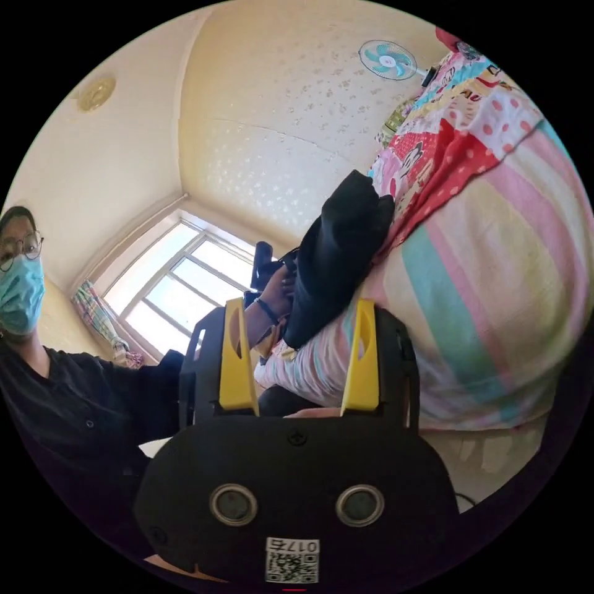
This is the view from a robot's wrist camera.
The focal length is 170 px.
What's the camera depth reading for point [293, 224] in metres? Approximately 1.84 m.
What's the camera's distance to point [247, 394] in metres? Approximately 0.06 m.
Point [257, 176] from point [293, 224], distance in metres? Approximately 0.67 m.
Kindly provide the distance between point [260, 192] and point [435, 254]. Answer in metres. Approximately 2.01 m.
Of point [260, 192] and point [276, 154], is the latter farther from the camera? Nope.
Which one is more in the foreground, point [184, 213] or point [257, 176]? Point [257, 176].
